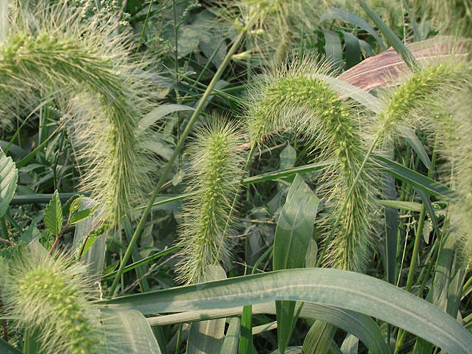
[request] Depth order question: does the green grass blade at <347, 300> come after the green seed head at <211, 199> going away from the camera?
[reply] No.
[request] how far away is the surface at <110, 189> from the camera in this shot
[cm] Answer in a sentence.
[reply] As far as I can tell, the surface at <110, 189> is 38.9 cm from the camera.
[request] distance the green grass blade at <347, 300> and the green seed head at <211, 199>
[cm] Answer in a sentence.
[reply] A straight line from the green grass blade at <347, 300> to the green seed head at <211, 199> would be 9.0 cm long.
[request] Identify whichever of the surface at <70, 301> and the surface at <222, 149> lies farther from the camera. Answer in a sentence.
[reply] Of the surface at <70, 301> and the surface at <222, 149>, the more remote from the camera is the surface at <222, 149>.
[request] Could you estimate how far the surface at <37, 283> is from the camera? [cm] Answer in a sentence.
[reply] The distance from the camera to the surface at <37, 283> is 33.1 cm.
[request] I need the actual distance from the surface at <110, 189> to the surface at <70, 301>, not the on-screen one. [cm] Answer in a sentence.
[reply] A straight line from the surface at <110, 189> to the surface at <70, 301> would be 7.6 cm long.
[request] What is the Euclidean distance between the surface at <222, 149> and the surface at <37, 283>? [cm] Answer in a sentence.
[reply] The direct distance between the surface at <222, 149> and the surface at <37, 283> works out to 12.5 cm.
